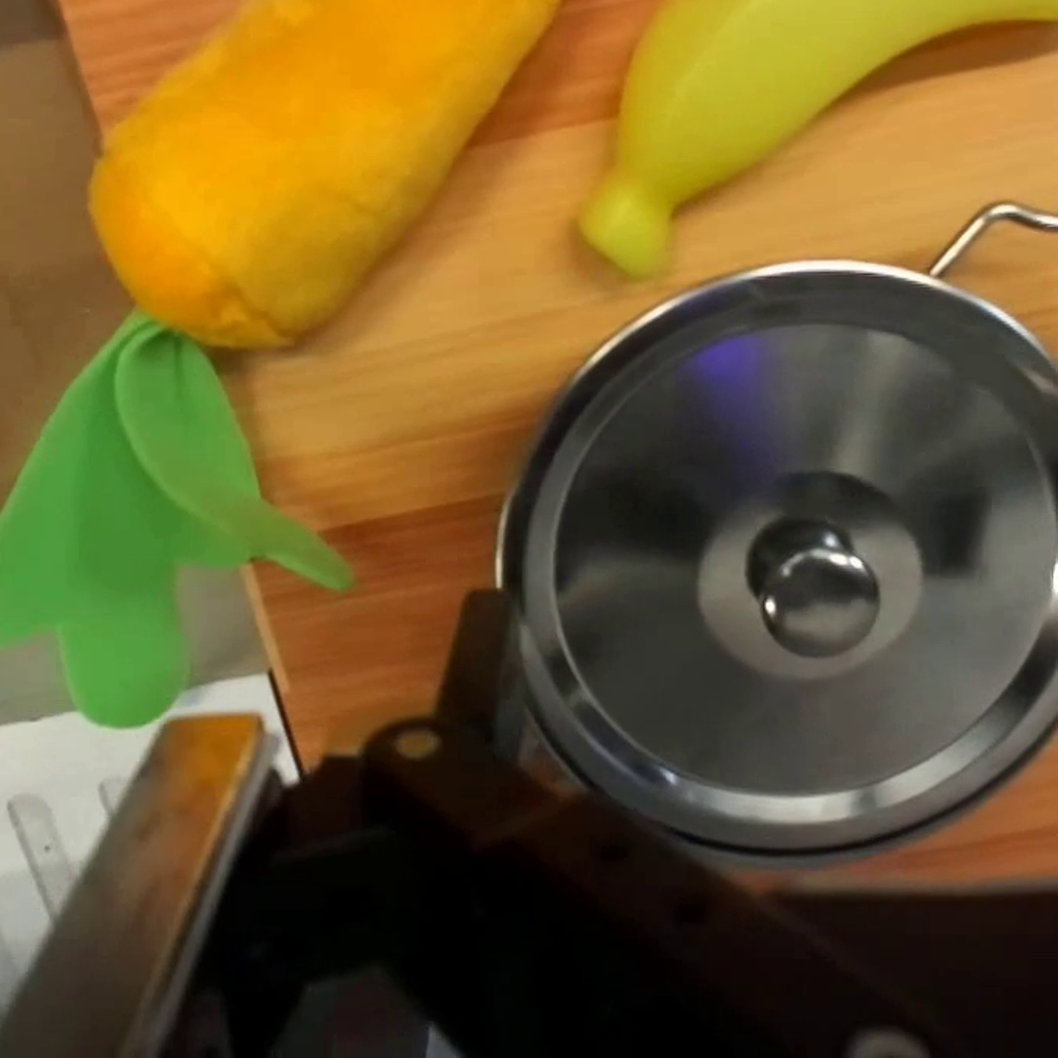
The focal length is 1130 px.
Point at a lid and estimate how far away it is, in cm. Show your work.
Position in the image: (808, 553)
Opposite edges: (744, 273), (879, 843)
Apparent size = √((879 - 744)² + (843 - 273)²) = 586 px
Actual size ≈ 9.8 cm
Distance = focal length · actual size / apparent size = 1130 · 9.8 / 586 = 18.9 cm
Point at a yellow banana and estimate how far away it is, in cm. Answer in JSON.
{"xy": [788, 17], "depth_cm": 16.8}
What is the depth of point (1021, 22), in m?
0.188
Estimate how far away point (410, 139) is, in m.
0.164
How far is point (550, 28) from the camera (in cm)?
18.6
